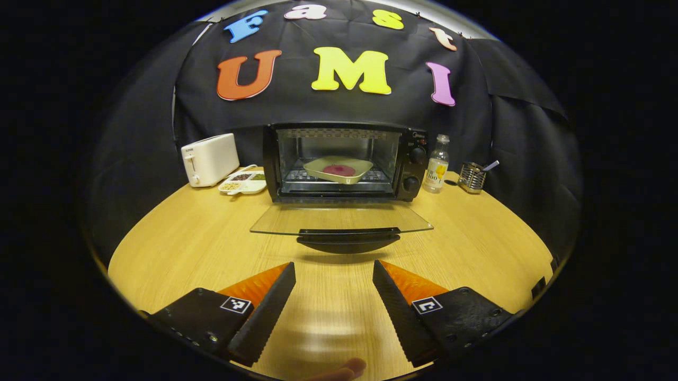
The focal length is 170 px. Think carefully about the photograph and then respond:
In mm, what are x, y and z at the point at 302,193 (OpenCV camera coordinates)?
(-70, -2, 340)

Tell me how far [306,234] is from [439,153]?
1.295 ft

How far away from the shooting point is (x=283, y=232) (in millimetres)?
272

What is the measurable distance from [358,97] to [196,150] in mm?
592

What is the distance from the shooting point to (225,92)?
1.540ft

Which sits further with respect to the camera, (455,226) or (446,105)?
(446,105)

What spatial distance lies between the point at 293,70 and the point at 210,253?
0.726 m

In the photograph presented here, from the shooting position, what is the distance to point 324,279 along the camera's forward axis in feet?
0.632

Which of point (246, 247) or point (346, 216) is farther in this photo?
point (346, 216)

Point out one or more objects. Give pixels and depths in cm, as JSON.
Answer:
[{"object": "electric oven", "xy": [345, 161], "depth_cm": 43.5}, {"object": "bench", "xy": [476, 243], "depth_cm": 23.3}]

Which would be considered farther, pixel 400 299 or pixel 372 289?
pixel 372 289

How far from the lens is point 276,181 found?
0.320m

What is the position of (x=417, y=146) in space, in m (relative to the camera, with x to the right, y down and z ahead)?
(0.154, -0.103, 0.286)

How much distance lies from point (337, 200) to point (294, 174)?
12.1cm

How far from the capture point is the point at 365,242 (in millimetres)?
192

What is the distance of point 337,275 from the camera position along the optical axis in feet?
0.653

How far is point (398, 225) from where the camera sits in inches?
11.55

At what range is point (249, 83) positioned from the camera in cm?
47.6
